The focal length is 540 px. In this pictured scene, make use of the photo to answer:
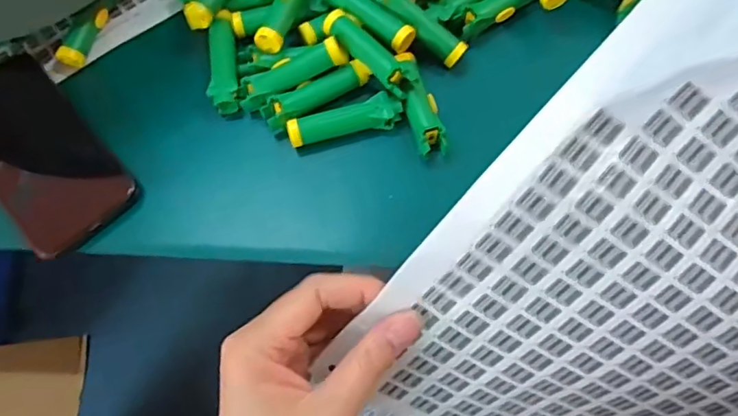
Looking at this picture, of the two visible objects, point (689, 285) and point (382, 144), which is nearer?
point (689, 285)

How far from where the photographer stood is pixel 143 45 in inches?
17.21

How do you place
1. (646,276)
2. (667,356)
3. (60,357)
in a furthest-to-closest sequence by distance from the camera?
(60,357)
(667,356)
(646,276)

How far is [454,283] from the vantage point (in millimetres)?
248

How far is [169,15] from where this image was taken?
44.0 cm

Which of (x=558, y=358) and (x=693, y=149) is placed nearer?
(x=693, y=149)

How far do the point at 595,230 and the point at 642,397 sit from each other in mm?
112

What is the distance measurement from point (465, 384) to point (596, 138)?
0.144 m

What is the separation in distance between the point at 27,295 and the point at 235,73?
819 mm

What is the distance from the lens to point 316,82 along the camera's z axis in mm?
394

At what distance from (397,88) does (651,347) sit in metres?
0.221

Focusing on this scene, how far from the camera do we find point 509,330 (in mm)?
258

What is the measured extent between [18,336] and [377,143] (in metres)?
0.922

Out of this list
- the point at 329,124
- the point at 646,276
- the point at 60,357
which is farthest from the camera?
the point at 60,357

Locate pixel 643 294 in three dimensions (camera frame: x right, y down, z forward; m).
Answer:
(0.122, 0.038, 0.242)

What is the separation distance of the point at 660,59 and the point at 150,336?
0.926 m

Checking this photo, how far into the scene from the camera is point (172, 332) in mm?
934

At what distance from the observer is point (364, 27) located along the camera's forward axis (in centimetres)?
39.7

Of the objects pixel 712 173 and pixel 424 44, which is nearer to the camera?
pixel 712 173

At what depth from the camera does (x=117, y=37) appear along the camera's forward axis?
0.434m

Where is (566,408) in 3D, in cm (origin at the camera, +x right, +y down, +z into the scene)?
(10.7, 10.8, 29.3)

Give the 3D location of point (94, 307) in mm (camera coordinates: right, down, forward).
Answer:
(-489, 178, 969)

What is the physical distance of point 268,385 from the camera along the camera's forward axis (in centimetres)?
24.2
